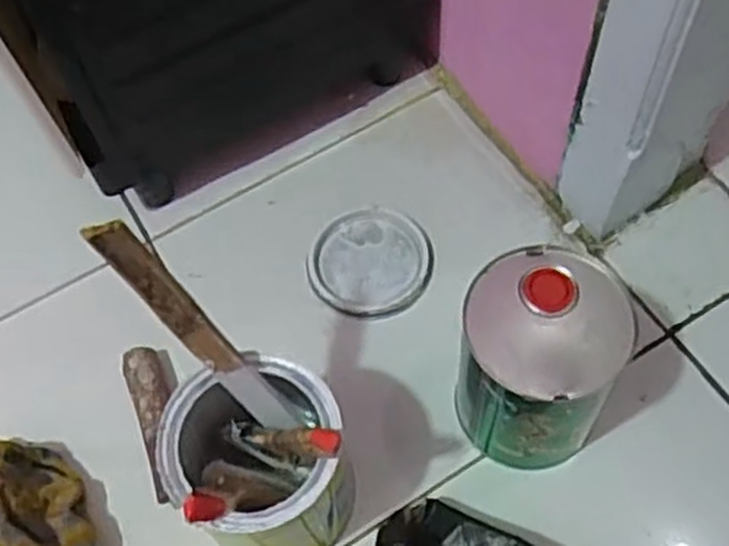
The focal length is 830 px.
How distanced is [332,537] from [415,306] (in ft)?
0.599

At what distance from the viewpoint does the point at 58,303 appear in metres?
0.689

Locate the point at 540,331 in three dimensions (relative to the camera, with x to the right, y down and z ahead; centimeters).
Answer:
(10.2, 3.4, 48.0)

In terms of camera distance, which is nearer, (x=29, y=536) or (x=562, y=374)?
(x=562, y=374)

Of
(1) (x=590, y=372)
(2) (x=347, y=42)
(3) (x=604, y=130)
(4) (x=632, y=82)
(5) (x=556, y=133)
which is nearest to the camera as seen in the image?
(1) (x=590, y=372)

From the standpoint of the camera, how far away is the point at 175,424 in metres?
0.485

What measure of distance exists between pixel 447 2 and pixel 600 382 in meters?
0.364

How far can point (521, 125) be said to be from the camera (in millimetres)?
678

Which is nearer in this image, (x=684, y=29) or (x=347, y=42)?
(x=684, y=29)

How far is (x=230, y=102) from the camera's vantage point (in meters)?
0.683

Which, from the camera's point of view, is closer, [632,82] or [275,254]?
[632,82]

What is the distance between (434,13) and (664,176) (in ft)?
0.770

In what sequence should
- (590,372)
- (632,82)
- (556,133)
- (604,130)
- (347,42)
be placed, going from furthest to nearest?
1. (347,42)
2. (556,133)
3. (604,130)
4. (632,82)
5. (590,372)

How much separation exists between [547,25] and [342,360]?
0.282 m

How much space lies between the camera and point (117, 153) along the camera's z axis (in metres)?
0.621

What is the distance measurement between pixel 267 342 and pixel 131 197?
6.63 inches

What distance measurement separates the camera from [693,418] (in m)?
0.596

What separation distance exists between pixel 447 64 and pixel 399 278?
21.8 cm

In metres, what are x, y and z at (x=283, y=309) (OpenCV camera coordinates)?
(-0.068, 0.030, 0.693)

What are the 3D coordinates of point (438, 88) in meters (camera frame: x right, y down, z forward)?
(0.067, -0.168, 0.749)

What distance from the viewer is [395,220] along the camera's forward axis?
676 millimetres

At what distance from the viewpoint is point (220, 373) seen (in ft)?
1.602

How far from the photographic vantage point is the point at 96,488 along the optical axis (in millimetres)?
587
